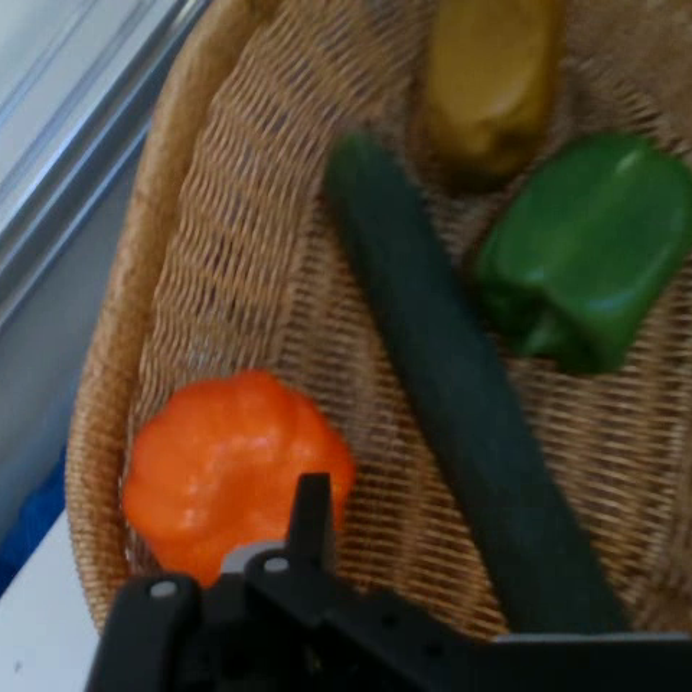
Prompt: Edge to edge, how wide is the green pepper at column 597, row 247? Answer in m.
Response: about 0.060 m

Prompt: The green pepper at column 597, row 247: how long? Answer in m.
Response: about 0.089 m

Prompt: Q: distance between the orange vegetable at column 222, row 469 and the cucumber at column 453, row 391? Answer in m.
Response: about 0.084 m

